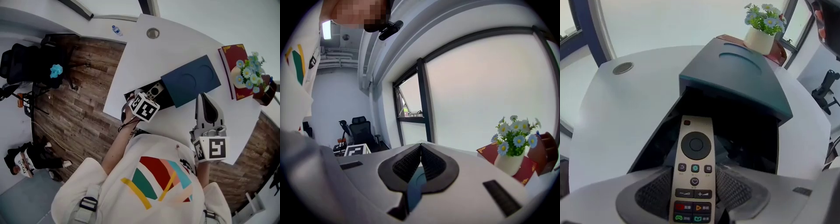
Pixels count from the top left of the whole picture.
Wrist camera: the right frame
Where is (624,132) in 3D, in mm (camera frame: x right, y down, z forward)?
(-111, 28, 115)

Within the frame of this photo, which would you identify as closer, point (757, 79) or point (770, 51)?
point (757, 79)

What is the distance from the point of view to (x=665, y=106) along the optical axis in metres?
0.151

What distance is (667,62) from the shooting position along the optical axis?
0.789 feet

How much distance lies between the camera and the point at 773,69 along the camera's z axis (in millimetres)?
312

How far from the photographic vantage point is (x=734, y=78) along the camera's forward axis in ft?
0.386

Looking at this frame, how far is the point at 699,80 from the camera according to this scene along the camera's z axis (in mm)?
104

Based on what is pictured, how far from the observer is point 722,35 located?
0.361 metres

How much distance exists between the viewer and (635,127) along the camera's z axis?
122 mm

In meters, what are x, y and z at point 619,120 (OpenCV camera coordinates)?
(-0.130, 0.011, 0.124)

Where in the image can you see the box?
(655,139)

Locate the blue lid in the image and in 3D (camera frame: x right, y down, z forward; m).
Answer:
(732, 76), at (0.042, -0.047, 0.118)

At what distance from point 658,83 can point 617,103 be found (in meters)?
0.092

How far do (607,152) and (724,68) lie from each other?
0.206 meters

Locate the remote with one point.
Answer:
(694, 167)

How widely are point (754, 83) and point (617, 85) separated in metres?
0.266

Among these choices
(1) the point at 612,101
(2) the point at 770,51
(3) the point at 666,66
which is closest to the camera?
(1) the point at 612,101

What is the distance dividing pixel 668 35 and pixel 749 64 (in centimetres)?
65.8

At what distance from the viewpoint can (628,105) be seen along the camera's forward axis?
142 mm

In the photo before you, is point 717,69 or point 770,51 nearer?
point 717,69
